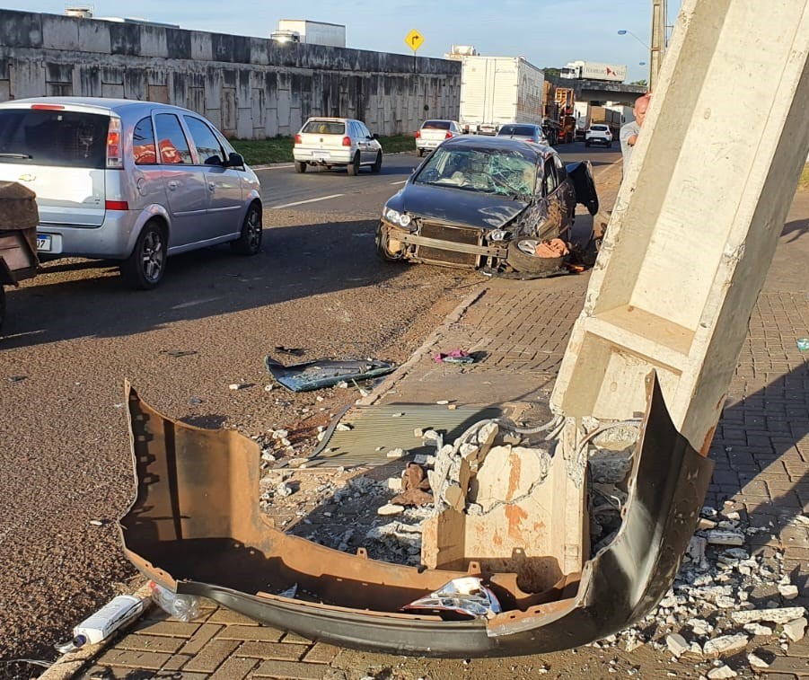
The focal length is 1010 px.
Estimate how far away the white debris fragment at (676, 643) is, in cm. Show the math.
Opposite edges: (667, 634), (685, 653)
Real size ≈ 9.4 cm
Size in pixels = √((685 − 667)² + (653 − 634)²) = 26 px
Depth = focal length × real size ÷ size in pixels = 1010 × 9.4 ÷ 26 = 365.2 cm
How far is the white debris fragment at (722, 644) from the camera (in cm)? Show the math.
Opposite edges: (702, 651), (748, 638)
Real size ≈ 17.3 cm
Size in pixels = √((748 − 702)² + (651 − 638)²) = 48 px
Depth = focal length × real size ÷ size in pixels = 1010 × 17.3 ÷ 48 = 364.0 cm
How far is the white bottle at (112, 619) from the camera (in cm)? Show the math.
Opposite edges: (79, 639), (137, 596)
Real size ≈ 27.5 cm
Size in pixels = √((137 − 79)² + (639 − 596)²) = 72 px
Depth = focal length × real size ÷ size in pixels = 1010 × 27.5 ÷ 72 = 385.8 cm
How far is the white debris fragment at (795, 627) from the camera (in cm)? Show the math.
Opposite edges: (783, 635), (806, 619)
Real size ≈ 10.5 cm
Size in pixels = √((806 − 783)² + (635 − 619)²) = 28 px
Depth = focal length × real size ÷ size in pixels = 1010 × 10.5 ÷ 28 = 378.8 cm
